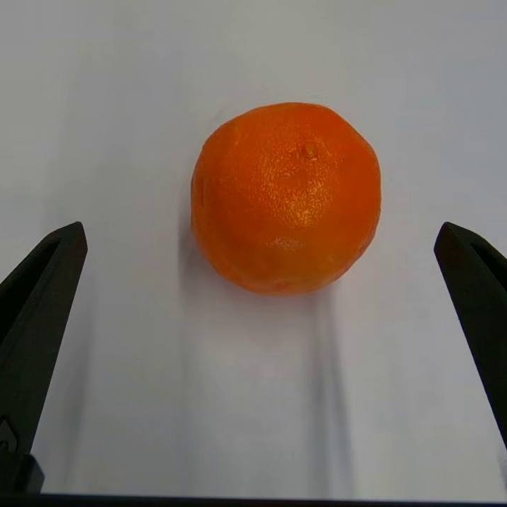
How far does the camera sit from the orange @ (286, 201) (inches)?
~6.1 in
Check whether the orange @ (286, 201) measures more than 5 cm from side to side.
yes
